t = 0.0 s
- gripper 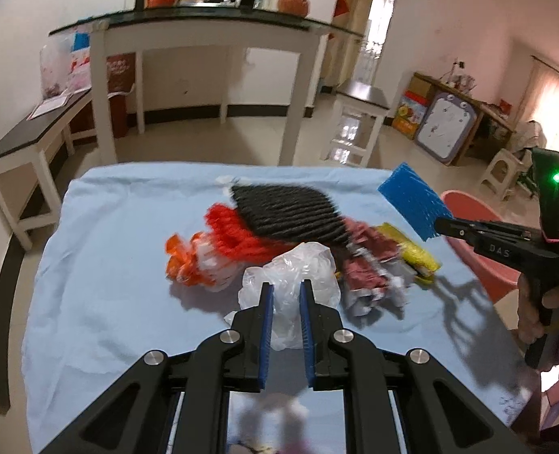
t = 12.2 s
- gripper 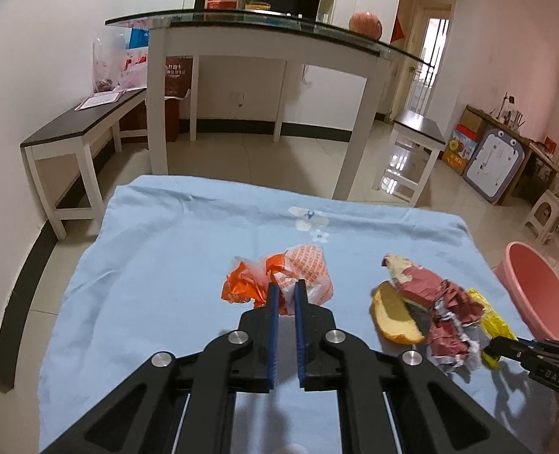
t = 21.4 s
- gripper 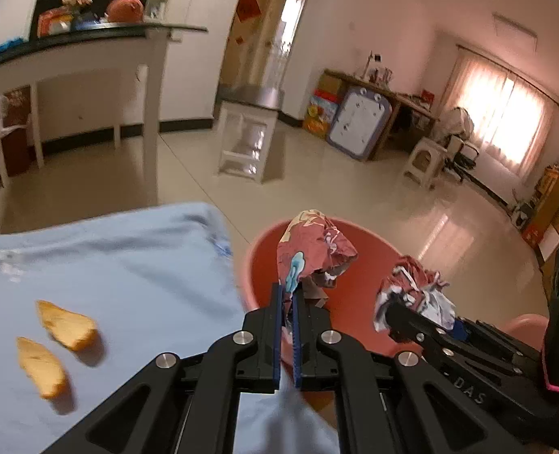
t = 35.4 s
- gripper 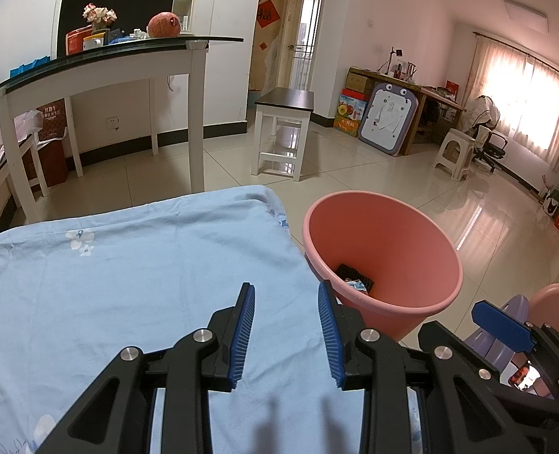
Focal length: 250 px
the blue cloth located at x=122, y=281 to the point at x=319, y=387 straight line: 22.5 centimeters
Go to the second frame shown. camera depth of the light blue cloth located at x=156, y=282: 20.1 centimeters
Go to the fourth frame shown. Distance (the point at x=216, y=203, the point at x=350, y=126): 251.8 centimeters
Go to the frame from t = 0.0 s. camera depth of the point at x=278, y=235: 18.5 centimeters
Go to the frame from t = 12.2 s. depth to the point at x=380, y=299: 21.3 centimeters
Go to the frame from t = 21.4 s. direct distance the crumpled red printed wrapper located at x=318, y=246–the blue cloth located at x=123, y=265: 21.4 centimeters
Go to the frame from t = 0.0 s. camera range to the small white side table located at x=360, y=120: 218.1 centimeters
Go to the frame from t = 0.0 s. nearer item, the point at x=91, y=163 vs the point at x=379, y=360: the point at x=379, y=360
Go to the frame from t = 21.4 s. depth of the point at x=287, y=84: 250.7 centimeters
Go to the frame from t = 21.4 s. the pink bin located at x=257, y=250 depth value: 26.0 centimeters
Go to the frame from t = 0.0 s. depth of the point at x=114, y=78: 110.6 centimeters
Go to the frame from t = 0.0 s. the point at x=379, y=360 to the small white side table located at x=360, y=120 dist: 249.2 centimeters
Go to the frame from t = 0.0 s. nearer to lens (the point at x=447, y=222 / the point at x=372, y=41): the point at x=447, y=222
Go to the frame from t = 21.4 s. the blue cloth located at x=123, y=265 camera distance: 22.8 centimeters
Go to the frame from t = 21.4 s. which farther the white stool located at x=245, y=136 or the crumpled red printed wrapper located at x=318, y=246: the white stool
